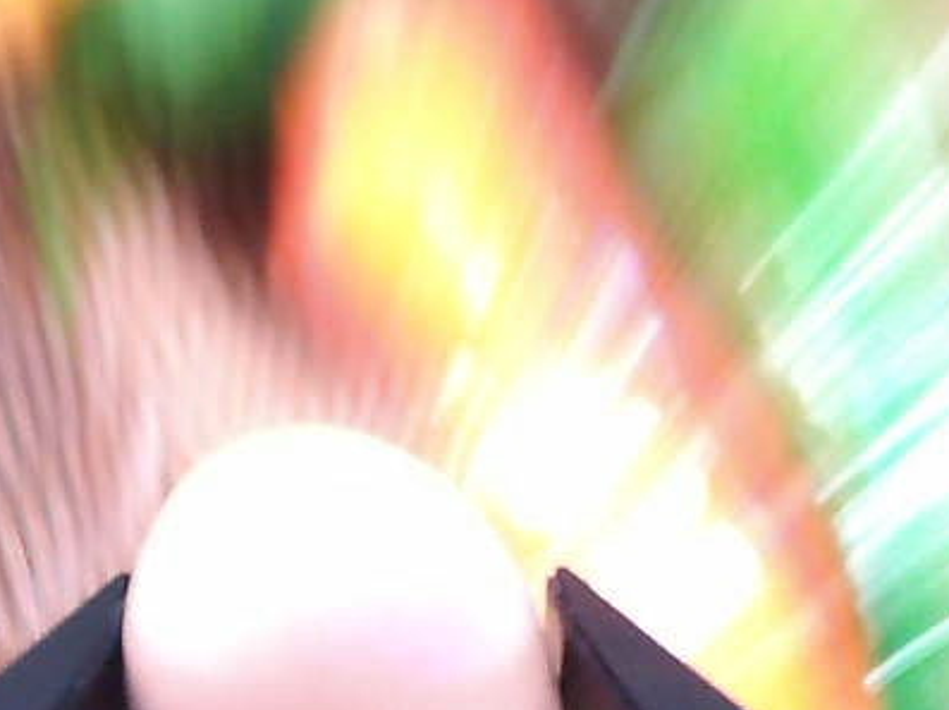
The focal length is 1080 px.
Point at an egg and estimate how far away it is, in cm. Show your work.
Location: (338, 663)
Endpoints: (127, 669), (548, 669)
Size in pixels = 548 - 127 = 421 px
Actual size ≈ 4.0 cm
Depth = focal length × actual size / size in pixels = 1080 × 4.0 / 421 = 10.3 cm
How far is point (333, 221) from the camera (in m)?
0.15
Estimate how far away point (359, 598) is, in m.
0.10
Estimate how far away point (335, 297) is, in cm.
16.3
